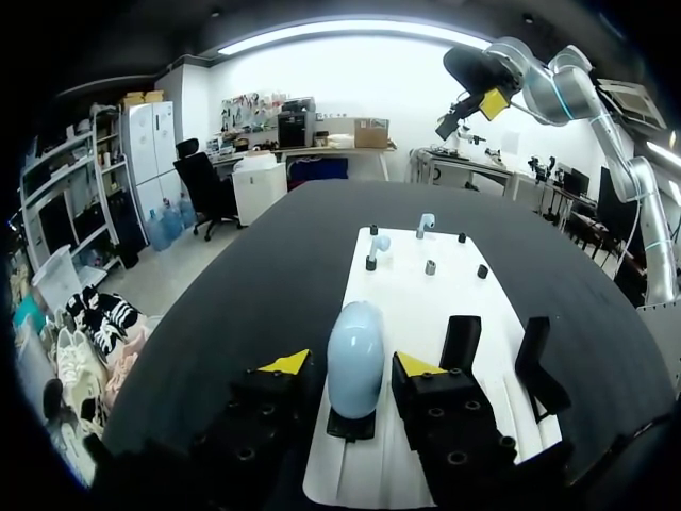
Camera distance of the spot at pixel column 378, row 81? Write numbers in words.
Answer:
two hundred thirteen centimetres
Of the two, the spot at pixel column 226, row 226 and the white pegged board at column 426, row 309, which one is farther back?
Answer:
the spot at pixel column 226, row 226
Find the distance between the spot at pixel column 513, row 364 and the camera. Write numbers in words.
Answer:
twelve centimetres
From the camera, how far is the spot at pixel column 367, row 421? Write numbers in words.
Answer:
eight centimetres
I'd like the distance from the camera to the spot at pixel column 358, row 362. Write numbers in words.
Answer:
eight centimetres
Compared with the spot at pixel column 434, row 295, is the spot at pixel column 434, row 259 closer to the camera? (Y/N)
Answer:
N
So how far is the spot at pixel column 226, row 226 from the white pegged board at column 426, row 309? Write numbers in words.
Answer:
two hundred seventy-two centimetres
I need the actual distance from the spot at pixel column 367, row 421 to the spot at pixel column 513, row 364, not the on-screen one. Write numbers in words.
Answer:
twelve centimetres
